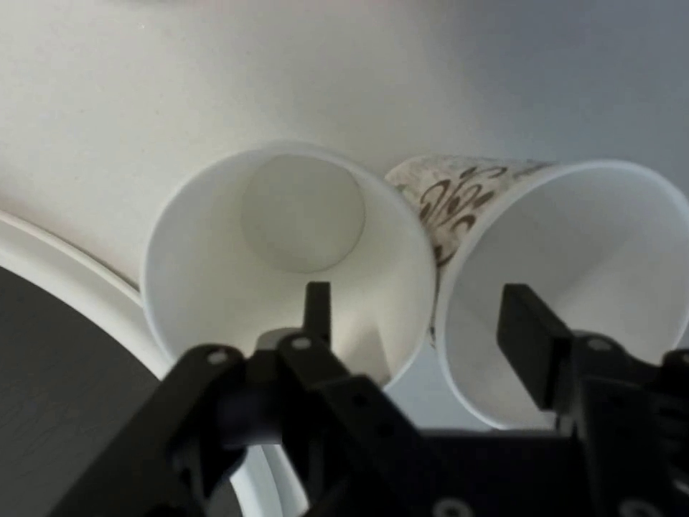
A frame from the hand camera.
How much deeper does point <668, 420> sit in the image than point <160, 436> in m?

approximately 0.028 m

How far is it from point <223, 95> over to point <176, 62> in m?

approximately 0.026 m

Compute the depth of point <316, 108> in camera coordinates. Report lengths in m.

approximately 0.251 m

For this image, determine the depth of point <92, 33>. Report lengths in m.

approximately 0.235 m

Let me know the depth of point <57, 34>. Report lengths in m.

approximately 0.234 m

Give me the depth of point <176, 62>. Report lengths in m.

approximately 0.241 m

